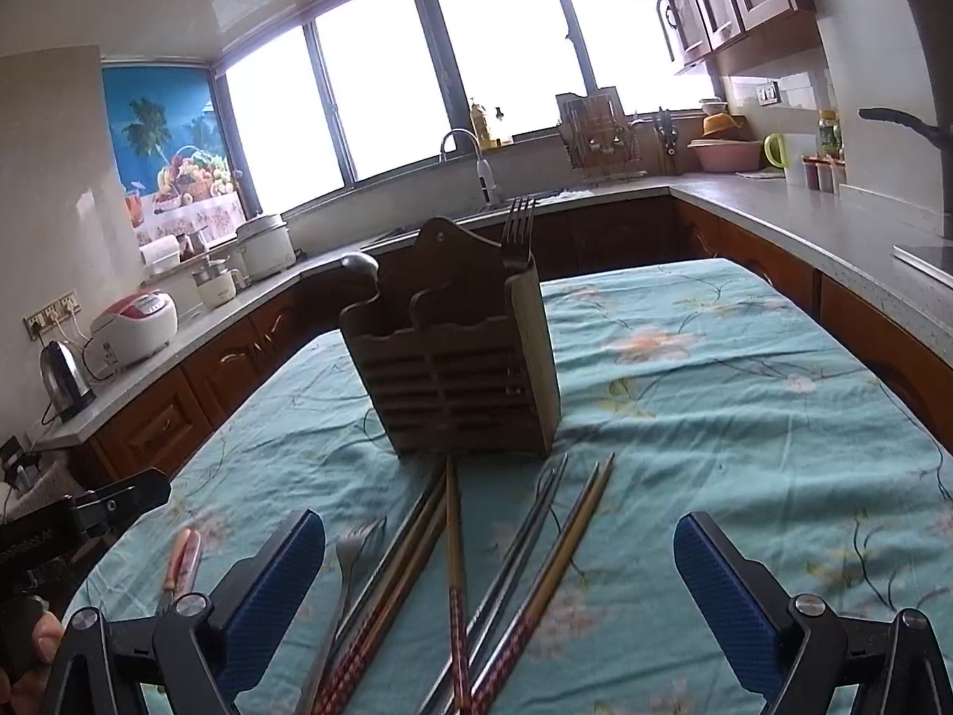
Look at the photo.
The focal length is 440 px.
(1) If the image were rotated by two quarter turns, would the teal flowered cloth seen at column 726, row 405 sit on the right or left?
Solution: Left.
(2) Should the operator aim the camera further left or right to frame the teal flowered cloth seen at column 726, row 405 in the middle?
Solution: Right.
